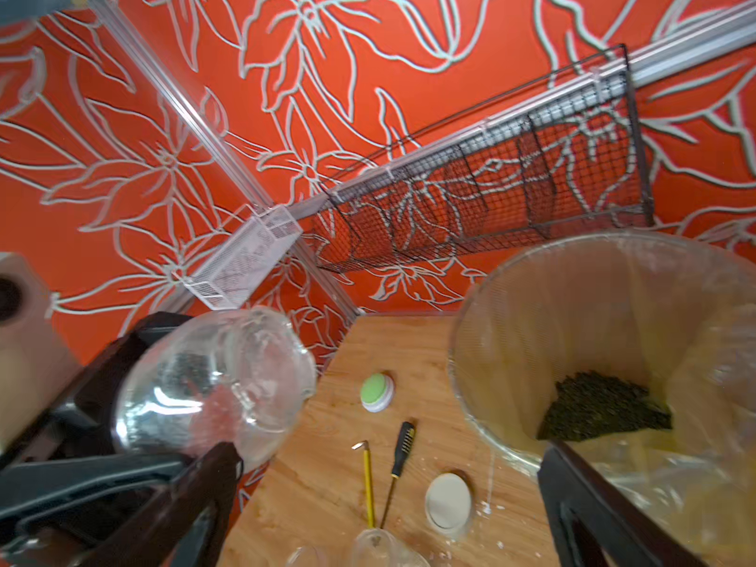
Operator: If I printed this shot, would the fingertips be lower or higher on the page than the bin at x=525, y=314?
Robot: In the shot, the fingertips appear lower than the bin at x=525, y=314.
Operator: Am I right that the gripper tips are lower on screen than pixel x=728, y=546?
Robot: No.
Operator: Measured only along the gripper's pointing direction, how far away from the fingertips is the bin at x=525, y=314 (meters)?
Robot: 0.311 m or so.
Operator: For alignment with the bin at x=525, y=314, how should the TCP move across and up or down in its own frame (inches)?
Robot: It's 7.3 in to the right and 6.0 in down in the gripper's frame.
